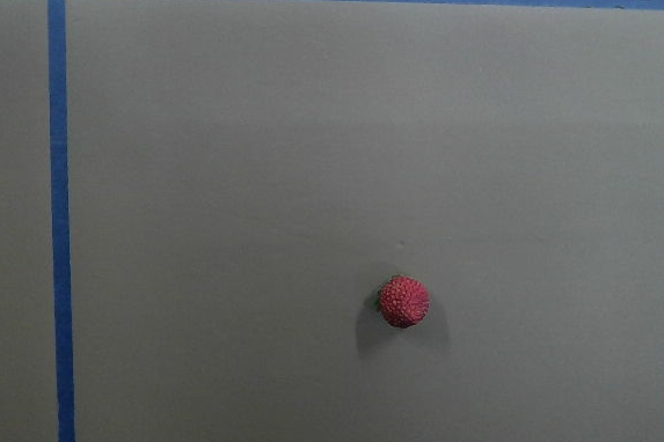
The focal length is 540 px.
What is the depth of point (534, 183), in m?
0.35
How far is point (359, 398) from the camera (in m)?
0.34
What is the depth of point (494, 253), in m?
0.35
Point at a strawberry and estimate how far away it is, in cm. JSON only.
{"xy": [403, 295], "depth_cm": 31.7}
